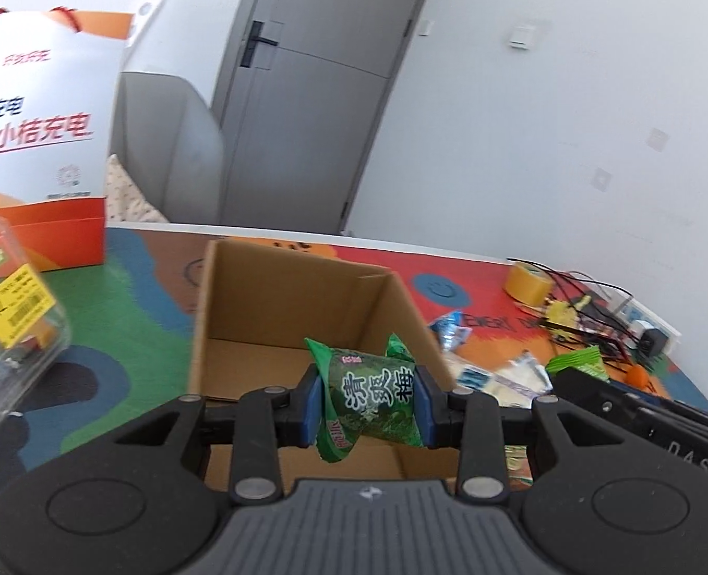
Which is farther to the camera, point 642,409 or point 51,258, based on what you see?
point 51,258

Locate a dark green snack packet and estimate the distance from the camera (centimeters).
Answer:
(374, 394), 13.1 centimeters

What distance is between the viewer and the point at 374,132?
200.2 cm

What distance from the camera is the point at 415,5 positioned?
1625 millimetres

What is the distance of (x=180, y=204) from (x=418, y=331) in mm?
787

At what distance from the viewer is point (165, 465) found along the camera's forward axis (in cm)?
6.2

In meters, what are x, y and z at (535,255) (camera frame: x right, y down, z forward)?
(0.543, -0.096, 1.072)

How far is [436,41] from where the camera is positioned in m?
1.520

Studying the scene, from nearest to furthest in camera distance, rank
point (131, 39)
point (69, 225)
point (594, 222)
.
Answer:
point (69, 225) < point (594, 222) < point (131, 39)

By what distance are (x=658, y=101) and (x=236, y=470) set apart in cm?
111.1

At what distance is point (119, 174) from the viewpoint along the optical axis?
702 millimetres

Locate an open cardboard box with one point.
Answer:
[290,293]

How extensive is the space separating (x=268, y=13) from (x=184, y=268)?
5.337ft

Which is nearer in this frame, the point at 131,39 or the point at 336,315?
the point at 336,315

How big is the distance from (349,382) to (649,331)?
717mm

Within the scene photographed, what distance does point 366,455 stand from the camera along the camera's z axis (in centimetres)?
27.1

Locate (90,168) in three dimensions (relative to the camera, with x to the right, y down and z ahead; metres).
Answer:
(-0.262, -0.116, 0.305)

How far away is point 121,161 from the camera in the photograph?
73.6cm

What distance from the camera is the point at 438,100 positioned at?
152.3cm

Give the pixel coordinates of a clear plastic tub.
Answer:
(3, 328)
